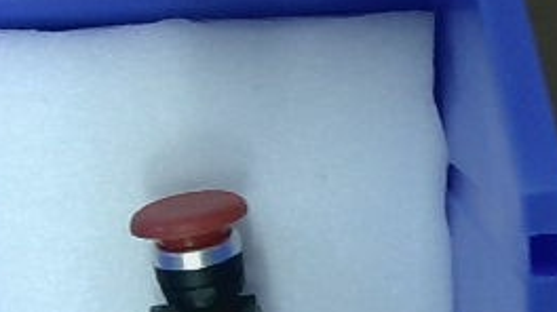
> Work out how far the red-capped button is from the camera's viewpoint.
~0.311 m
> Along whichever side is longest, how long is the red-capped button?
~0.037 m
